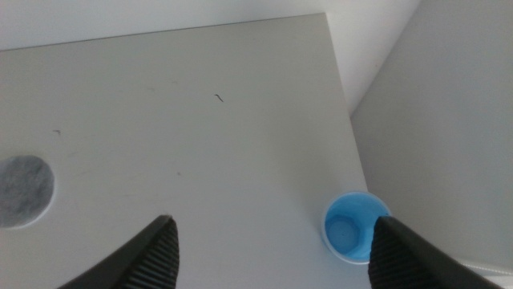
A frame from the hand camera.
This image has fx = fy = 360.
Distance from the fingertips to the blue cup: 31.0 cm.
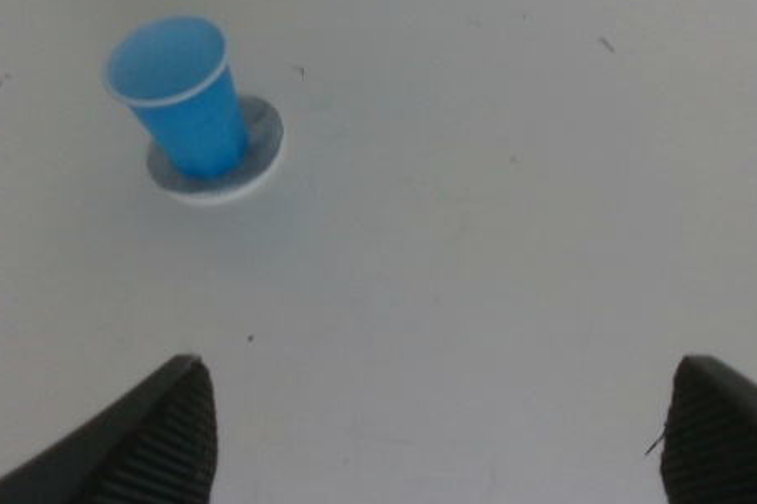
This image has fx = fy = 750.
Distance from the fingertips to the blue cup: 35.8 cm.
